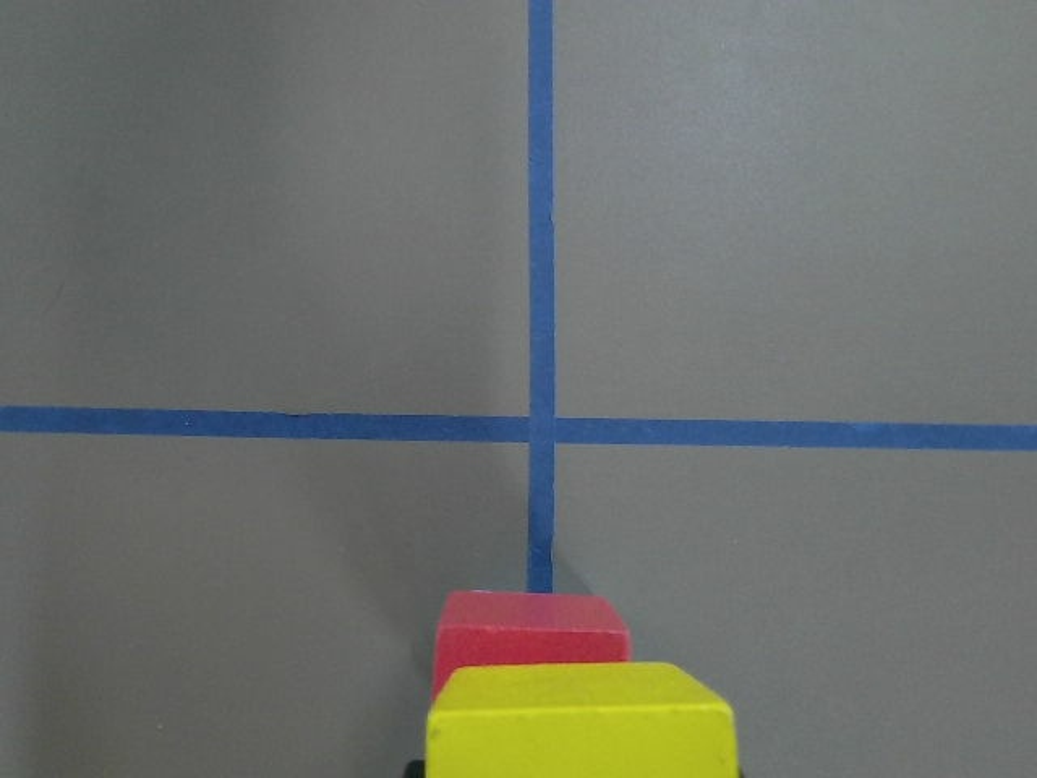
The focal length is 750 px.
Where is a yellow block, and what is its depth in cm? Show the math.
Location: (624, 720)
Endpoints: (428, 720), (733, 720)
Size in pixels = 733 - 428 = 305 px
Real size ≈ 6.1 cm
Distance from the camera = focal length * real size / size in pixels = 750 * 6.1 / 305 = 15.0 cm
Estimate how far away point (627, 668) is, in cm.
18.0
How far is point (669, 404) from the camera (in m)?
0.294
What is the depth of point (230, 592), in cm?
28.7
